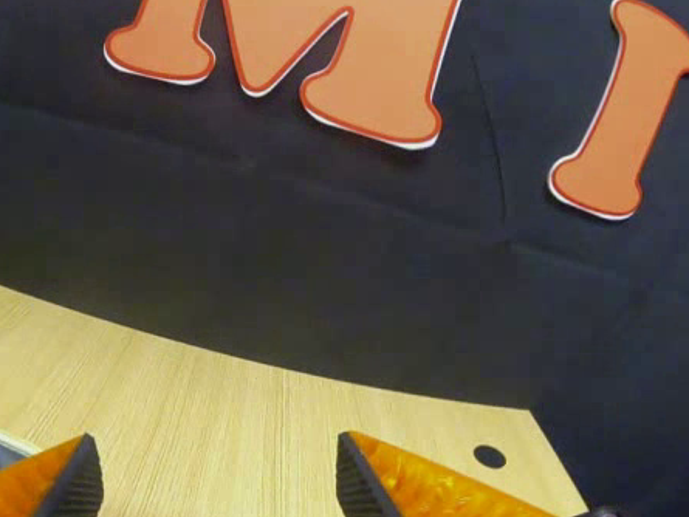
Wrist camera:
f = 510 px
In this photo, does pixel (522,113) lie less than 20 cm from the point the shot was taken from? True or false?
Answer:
False.
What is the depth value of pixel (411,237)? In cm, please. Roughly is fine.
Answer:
59 cm.
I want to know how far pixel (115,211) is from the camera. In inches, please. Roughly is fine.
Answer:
22 in.
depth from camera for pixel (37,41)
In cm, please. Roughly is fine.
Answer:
44 cm.
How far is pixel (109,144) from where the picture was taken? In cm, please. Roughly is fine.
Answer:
51 cm.
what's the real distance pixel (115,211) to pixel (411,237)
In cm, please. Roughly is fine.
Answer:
35 cm.
